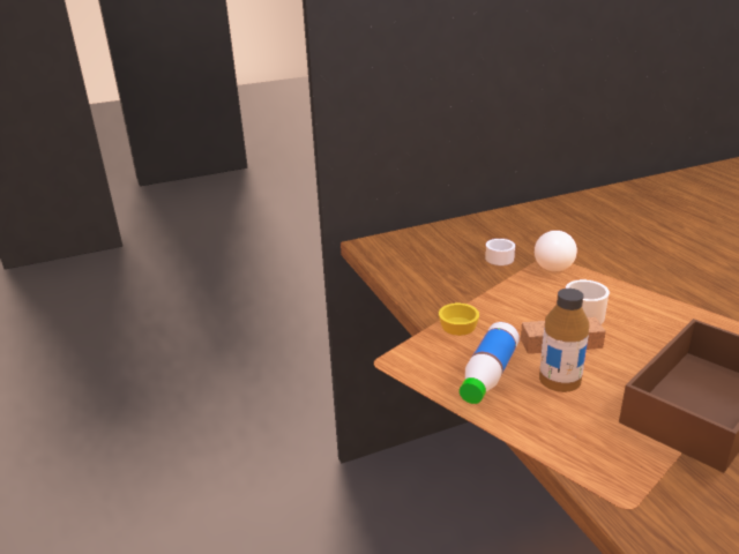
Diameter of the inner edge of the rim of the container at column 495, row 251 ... 4 centimeters
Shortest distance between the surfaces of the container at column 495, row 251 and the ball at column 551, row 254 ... 4 centimeters
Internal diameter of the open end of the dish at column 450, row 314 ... 5 centimeters
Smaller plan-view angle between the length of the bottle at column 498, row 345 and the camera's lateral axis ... 64 degrees
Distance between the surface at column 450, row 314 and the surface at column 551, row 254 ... 21 centimeters
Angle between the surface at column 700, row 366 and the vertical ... 90 degrees
